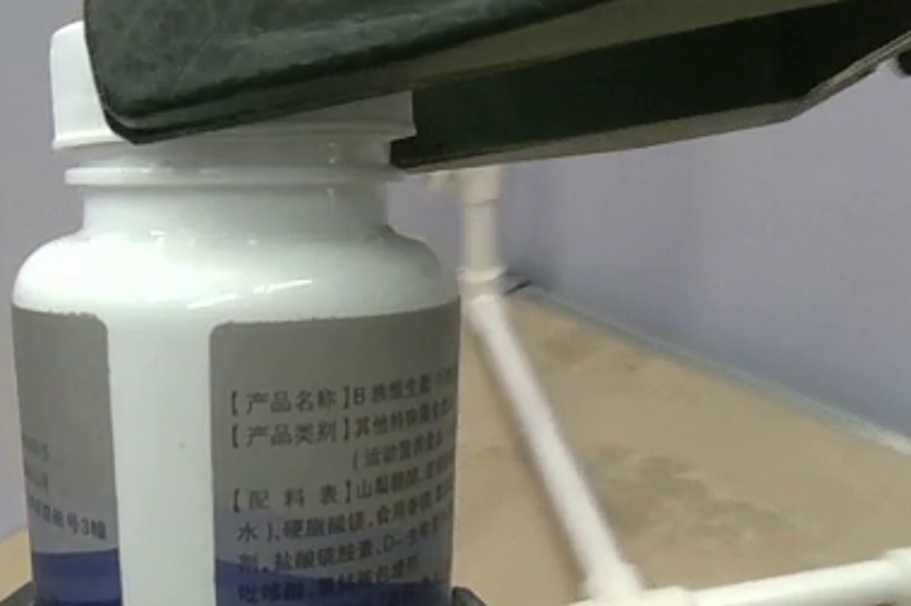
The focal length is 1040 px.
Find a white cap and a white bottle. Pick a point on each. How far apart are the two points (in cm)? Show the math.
White cap: pixel (77, 130), depth ≈ 10.4 cm
White bottle: pixel (238, 322), depth ≈ 10.0 cm
Difference in the image plane ≈ 2.6 cm
Depth difference = 10.4 - 10.0 = 0.4 cm
Total distance = sqrt(difference in the image plane^2 + depth difference^2) = sqrt(2.6^2 + 0.4^2) = 2.6 cm
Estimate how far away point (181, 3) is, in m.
0.092
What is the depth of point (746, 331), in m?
0.821
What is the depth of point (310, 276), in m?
0.101
